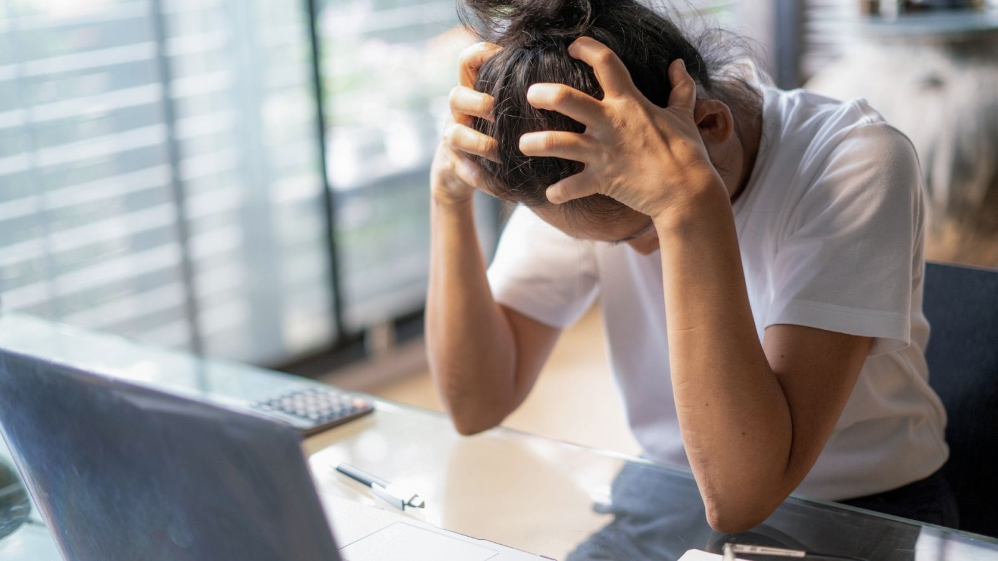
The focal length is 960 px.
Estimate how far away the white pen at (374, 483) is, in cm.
88.2
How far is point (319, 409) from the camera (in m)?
1.06
